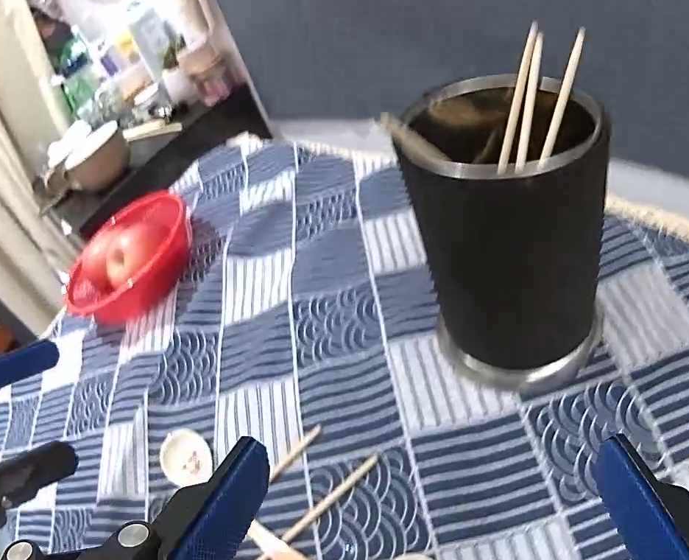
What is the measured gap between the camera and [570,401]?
252 mm

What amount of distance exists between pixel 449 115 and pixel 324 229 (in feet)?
0.741

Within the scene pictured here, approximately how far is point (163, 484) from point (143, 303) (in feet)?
0.648

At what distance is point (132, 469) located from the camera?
328 mm

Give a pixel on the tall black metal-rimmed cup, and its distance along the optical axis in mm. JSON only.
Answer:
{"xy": [509, 242], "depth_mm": 193}

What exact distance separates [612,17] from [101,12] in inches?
40.72

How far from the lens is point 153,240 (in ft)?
1.456

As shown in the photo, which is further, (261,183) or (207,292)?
(261,183)

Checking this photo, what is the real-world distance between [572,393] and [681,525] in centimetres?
21.6

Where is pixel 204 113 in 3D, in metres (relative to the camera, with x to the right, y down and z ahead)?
(-0.229, -0.262, 0.663)

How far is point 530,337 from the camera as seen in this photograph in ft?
0.793

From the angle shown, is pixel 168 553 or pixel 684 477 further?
pixel 684 477

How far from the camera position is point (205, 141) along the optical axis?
678mm

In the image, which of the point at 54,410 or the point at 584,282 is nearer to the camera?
the point at 584,282

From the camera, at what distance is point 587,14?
289mm

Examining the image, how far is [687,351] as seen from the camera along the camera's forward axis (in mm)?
237

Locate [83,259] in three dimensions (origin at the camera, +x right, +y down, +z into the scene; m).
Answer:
(-0.318, -0.031, 0.483)

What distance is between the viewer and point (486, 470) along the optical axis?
0.798 feet
